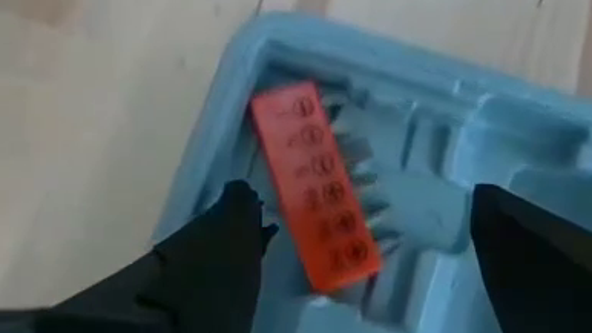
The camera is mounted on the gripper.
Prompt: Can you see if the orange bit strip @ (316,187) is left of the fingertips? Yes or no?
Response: Yes

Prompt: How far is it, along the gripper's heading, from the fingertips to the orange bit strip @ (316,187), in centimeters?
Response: 1.4 cm

